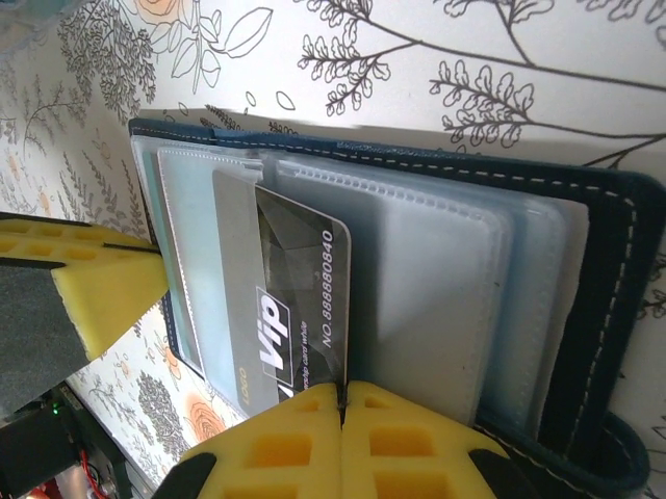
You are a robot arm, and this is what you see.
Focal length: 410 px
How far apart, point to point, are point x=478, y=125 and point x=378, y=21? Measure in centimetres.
approx. 2.9 centimetres
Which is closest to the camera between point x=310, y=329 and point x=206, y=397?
point x=310, y=329
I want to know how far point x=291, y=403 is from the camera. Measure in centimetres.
approx. 8.0 centimetres
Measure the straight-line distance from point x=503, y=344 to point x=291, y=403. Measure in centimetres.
approx. 4.1 centimetres
